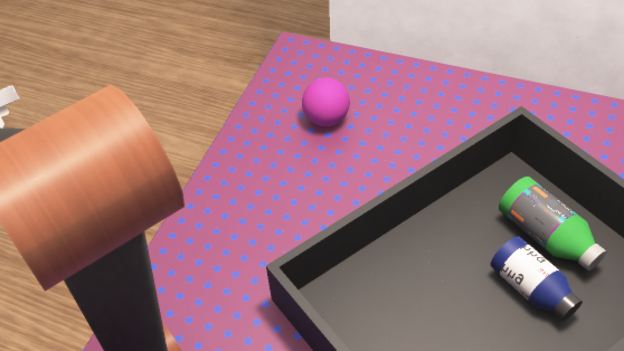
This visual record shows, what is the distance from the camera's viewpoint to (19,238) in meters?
0.258

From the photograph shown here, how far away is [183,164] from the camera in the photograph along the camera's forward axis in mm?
2163

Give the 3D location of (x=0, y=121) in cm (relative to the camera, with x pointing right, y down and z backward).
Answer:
(-29.2, -5.1, -64.5)

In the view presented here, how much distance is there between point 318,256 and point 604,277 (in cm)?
33.6

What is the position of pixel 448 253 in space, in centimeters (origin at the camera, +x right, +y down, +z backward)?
(16.8, 9.6, -87.1)

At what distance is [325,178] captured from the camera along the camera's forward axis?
37.82 inches

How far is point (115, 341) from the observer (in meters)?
0.451

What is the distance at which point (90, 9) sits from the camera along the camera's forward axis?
2.706m

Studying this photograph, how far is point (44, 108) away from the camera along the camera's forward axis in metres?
2.356

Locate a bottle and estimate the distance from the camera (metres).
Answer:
[536, 278], 0.792 metres

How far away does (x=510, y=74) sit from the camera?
4.542 ft

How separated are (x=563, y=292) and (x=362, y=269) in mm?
227

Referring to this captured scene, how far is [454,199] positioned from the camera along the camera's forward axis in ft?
3.033

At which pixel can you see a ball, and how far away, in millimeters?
(325, 102), 973 millimeters
